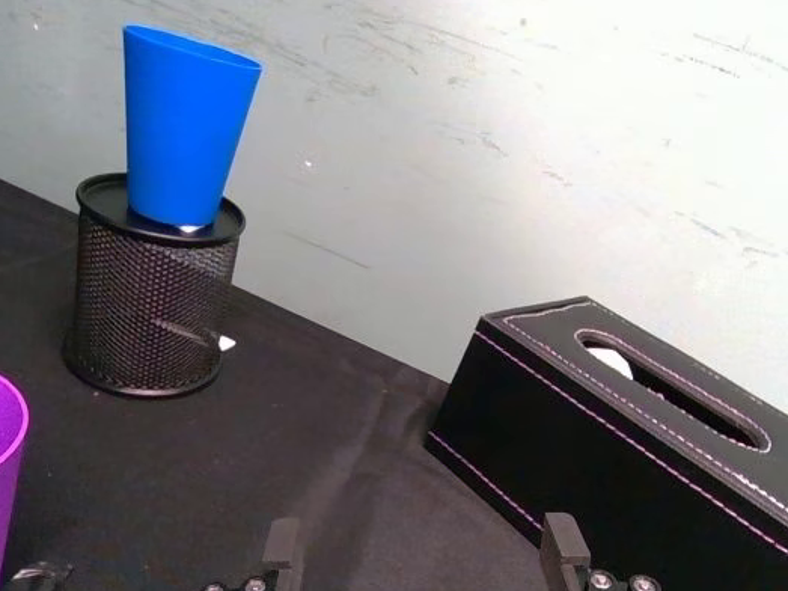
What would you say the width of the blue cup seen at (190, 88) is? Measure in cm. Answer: 5.0 cm.
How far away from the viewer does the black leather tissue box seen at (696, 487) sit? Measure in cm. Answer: 25.3 cm.
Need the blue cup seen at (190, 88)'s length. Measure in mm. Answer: 93 mm.
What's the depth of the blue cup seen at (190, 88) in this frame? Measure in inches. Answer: 10.2 in.
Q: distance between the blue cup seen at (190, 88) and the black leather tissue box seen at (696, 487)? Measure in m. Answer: 0.280 m.
